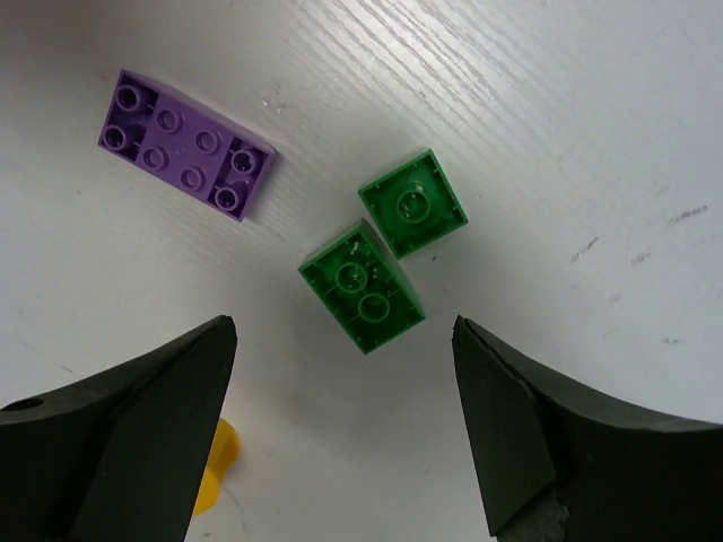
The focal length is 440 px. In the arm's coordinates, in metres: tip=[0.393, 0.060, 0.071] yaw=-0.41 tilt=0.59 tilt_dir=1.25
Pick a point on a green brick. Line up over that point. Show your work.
Green brick: pixel (353, 276)
Going straight down, the gripper lands at: (351, 292)
Offset right in the picture ≈ 0.000 m
Offset up in the picture ≈ 0.007 m
Picture right, in the arm's axes = (cos(yaw), sin(yaw)) = (cos(-0.41), sin(-0.41)) = (0.917, -0.399)
Picture up, in the arm's axes = (-sin(yaw), cos(yaw)) = (0.399, 0.917)
Move = offset right × picture right + offset up × picture up = 0.000 × (0.917, -0.399) + 0.007 × (0.399, 0.917) = (0.003, 0.006) m
Goal = tip + move = (0.393, 0.060) + (0.003, 0.006) = (0.396, 0.066) m
Distance to move = √(0.003² + 0.006²) = 0.007 m
Already lined up (within 0.02 m)? 0.007 < 0.02, so yes
